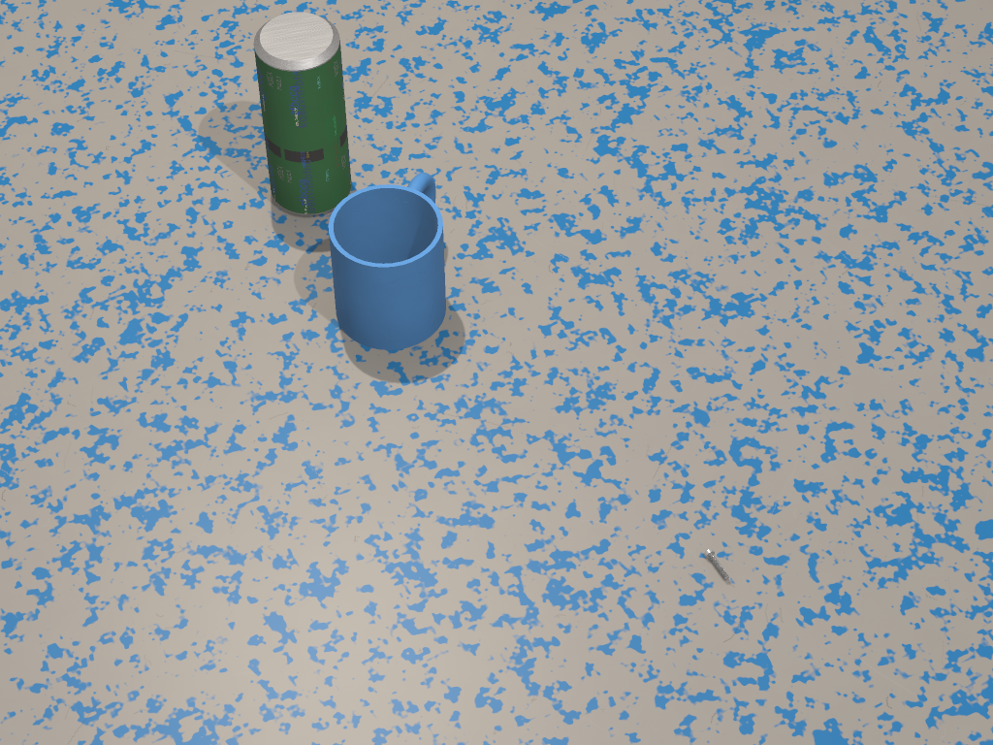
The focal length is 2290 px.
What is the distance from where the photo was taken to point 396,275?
4.492ft

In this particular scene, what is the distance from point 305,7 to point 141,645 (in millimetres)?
543

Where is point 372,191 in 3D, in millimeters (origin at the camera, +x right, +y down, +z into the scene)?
(-76, -111, 1406)

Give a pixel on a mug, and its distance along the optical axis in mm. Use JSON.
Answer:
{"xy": [390, 290], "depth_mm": 1379}

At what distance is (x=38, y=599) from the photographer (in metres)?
1.302

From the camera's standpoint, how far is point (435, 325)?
1.426 m

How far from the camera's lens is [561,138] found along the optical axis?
154.1cm

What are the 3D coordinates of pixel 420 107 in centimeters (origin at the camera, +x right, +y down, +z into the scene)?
(-5.2, -18.0, 156.1)

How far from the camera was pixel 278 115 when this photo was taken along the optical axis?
1.428 meters

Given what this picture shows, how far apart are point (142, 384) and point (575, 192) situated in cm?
31.4

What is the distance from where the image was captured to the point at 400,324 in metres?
1.403

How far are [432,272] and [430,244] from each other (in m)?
0.020

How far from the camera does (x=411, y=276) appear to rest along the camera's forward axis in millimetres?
1375

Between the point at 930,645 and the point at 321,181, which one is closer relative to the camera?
the point at 930,645

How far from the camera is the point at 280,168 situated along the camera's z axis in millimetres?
1465

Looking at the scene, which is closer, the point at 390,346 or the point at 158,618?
the point at 158,618

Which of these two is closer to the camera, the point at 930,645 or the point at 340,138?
the point at 930,645

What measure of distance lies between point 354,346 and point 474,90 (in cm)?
24.3
